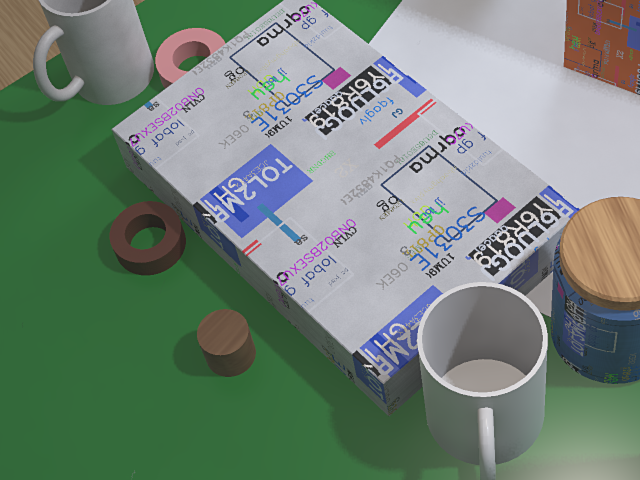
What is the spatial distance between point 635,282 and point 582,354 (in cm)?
8.6

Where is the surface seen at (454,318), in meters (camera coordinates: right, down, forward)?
(0.090, 0.052, 0.943)

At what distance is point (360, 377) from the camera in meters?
0.982

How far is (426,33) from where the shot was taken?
1171 mm

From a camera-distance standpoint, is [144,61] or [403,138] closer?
[403,138]

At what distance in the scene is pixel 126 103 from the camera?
116.9 centimetres

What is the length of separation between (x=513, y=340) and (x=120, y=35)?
39.8 cm

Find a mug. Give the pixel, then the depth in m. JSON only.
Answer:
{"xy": [483, 358], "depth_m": 1.001}

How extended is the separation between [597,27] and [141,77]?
370 millimetres

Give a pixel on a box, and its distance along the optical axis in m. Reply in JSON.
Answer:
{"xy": [341, 189], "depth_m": 1.034}

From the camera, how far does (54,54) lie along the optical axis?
2364 millimetres

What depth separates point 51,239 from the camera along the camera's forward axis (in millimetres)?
1105

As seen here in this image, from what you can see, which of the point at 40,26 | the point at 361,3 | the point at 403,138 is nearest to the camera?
the point at 403,138

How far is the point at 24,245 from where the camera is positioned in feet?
3.625

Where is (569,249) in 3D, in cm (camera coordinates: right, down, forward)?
(16.1, 0.6, 91.0)

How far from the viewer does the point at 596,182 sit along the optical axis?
1.074m

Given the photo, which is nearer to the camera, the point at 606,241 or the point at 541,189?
the point at 606,241

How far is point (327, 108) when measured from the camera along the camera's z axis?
1.075 m

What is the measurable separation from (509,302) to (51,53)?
5.228ft
